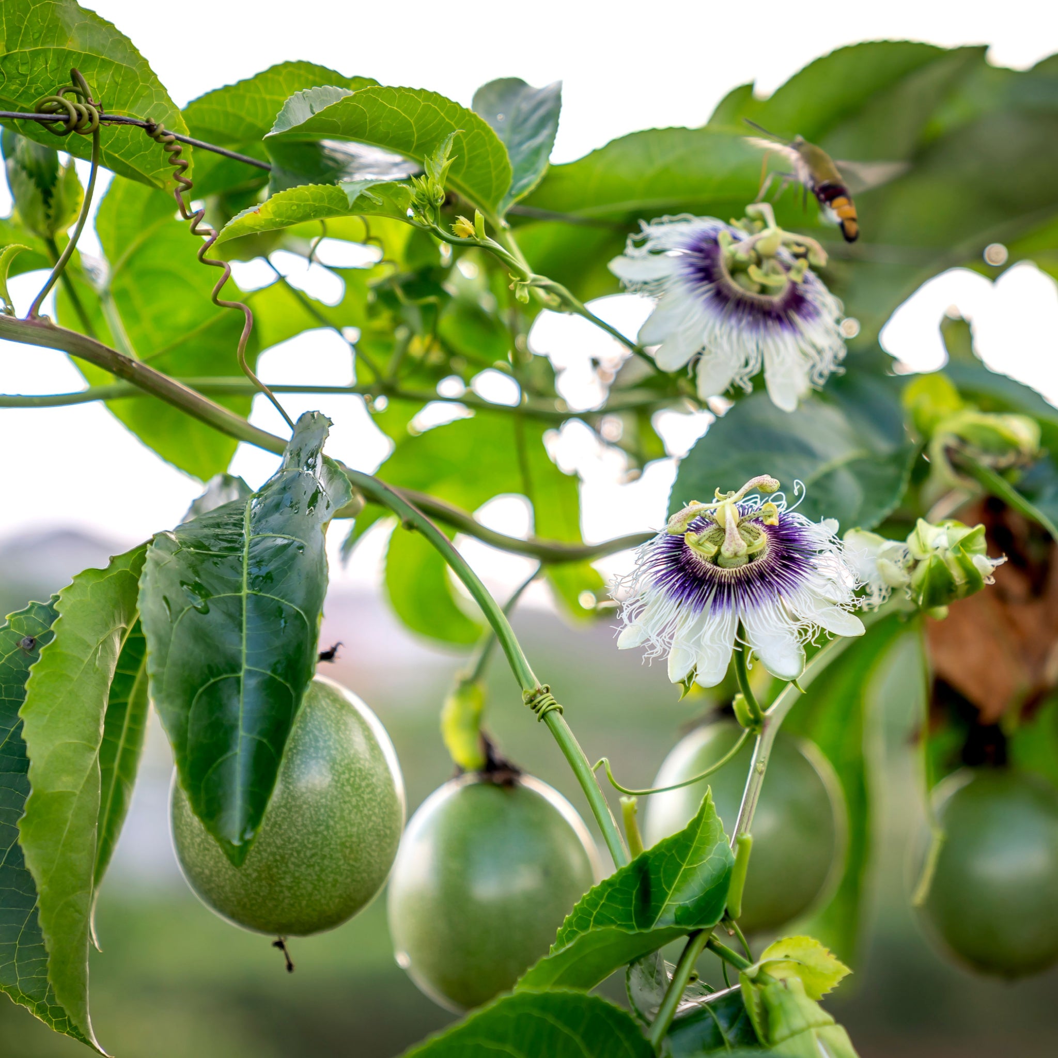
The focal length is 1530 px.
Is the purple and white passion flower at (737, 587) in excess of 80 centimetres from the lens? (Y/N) N
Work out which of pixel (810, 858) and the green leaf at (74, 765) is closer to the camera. the green leaf at (74, 765)
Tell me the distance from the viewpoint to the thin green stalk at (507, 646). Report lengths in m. 0.404 metres
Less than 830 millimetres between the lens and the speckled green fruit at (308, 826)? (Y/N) Y
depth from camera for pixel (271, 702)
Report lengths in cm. 35.3 centimetres
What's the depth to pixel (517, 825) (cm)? 51.0 centimetres
